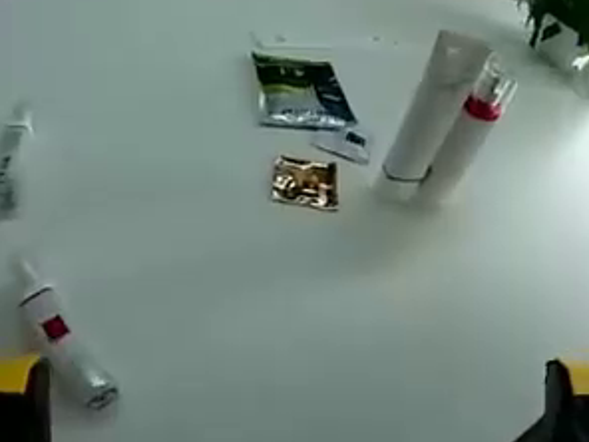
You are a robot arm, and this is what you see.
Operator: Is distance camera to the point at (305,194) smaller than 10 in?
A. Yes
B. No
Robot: B
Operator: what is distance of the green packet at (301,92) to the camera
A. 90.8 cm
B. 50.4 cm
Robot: B
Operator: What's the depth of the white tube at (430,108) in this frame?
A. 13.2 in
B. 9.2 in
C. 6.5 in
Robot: A
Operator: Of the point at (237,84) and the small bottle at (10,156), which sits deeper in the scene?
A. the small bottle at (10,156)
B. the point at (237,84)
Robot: B
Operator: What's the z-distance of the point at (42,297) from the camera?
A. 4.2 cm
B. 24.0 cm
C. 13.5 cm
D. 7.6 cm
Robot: B
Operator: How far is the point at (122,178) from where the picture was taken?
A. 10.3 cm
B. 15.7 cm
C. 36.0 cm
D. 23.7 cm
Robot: C
